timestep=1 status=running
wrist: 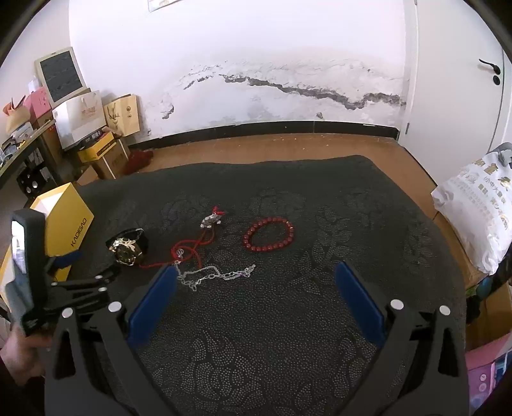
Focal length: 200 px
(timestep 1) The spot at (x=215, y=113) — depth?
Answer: About 138.0 centimeters
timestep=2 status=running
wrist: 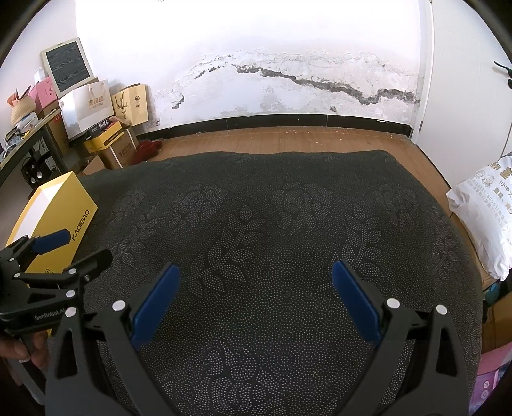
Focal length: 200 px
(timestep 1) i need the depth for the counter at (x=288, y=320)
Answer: About 18.9 centimeters
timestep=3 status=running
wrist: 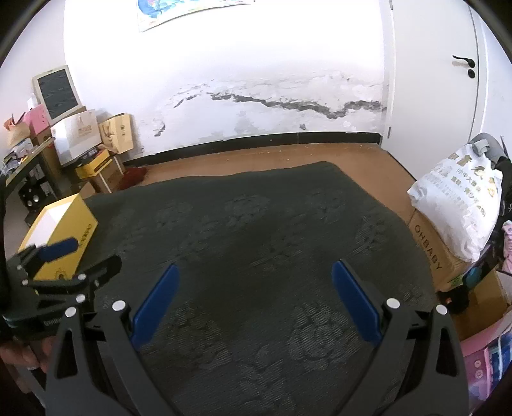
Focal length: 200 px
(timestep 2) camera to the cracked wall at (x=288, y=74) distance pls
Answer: About 112.4 centimeters
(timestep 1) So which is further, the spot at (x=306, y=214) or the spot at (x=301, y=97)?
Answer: The spot at (x=301, y=97)
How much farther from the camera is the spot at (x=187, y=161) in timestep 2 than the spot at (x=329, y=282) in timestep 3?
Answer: 13.7 centimeters
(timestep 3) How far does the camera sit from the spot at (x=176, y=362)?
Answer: About 17.9 centimeters
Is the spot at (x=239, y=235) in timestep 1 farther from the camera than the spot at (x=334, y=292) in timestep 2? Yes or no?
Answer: Yes
